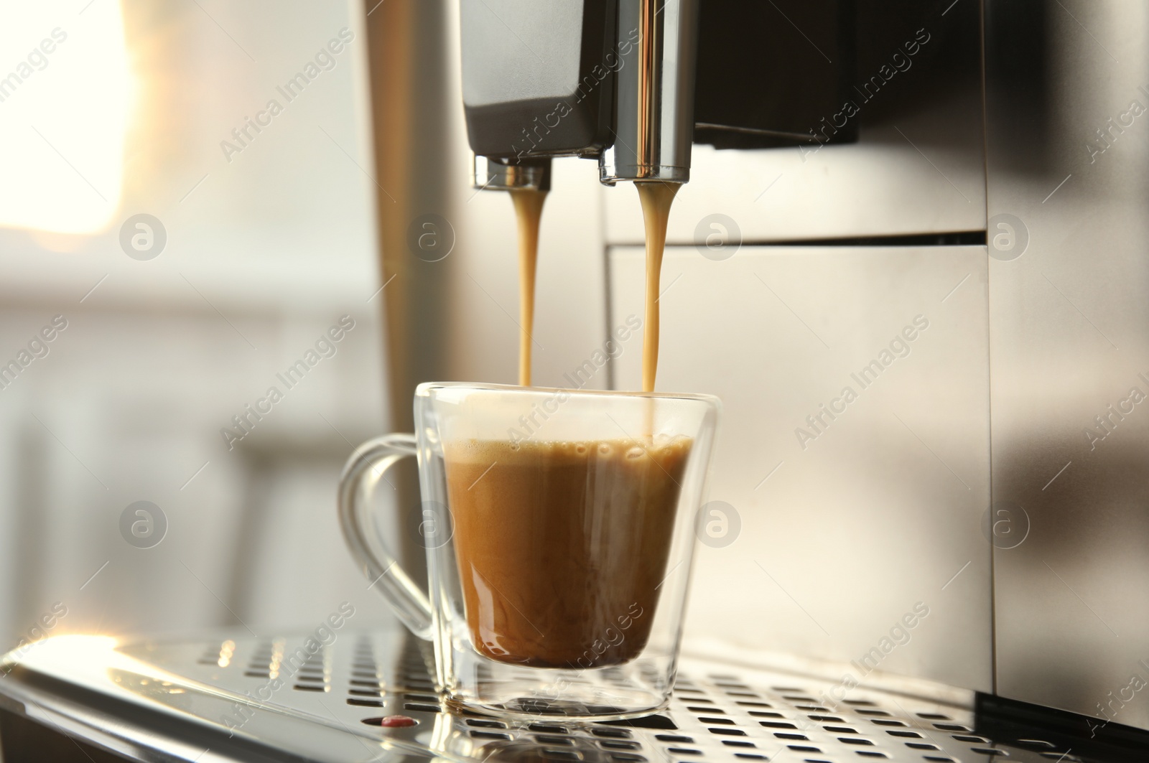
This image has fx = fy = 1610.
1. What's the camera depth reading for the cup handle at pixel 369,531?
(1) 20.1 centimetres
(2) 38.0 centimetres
2
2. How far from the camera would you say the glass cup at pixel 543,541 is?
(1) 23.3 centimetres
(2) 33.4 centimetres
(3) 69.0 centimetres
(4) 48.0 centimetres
2
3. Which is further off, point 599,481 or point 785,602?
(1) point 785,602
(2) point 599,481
1
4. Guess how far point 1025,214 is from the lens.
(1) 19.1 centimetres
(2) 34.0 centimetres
2
